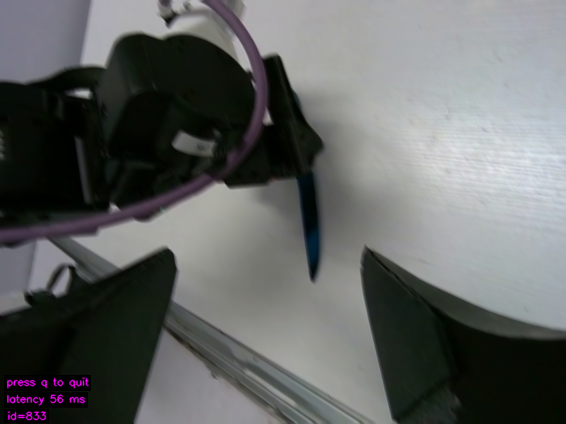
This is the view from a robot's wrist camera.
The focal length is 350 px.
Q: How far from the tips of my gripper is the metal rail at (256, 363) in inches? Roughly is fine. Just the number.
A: 12
